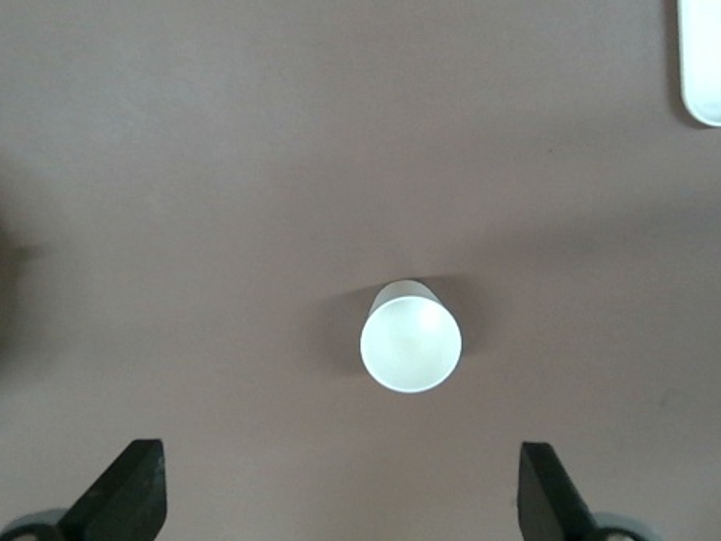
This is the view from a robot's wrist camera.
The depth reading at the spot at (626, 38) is 47.4 cm.
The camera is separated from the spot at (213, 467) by 58.8 cm.
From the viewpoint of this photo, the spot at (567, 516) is 11.5 cm away.
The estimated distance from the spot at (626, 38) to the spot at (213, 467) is 53.2 cm.
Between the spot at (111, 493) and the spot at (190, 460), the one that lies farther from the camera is the spot at (190, 460).
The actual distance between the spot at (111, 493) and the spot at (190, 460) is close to 49.2 cm.
